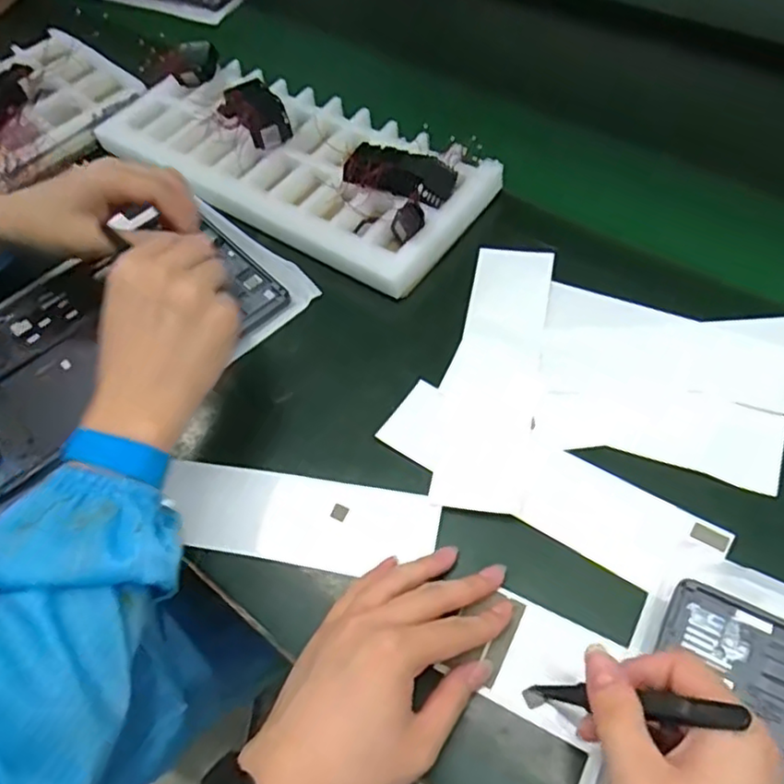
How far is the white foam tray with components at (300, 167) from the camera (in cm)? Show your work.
Edge pixels: (155, 85), (459, 237)
Real size ≈ 30.5 cm
Size in the image = √((459 - 155)² + (237 - 85)²) = 340 px
Focal length ≈ 650 px
Depth = focal length · real size / size in the image = 650 · 30.5 / 340 = 58.3 cm
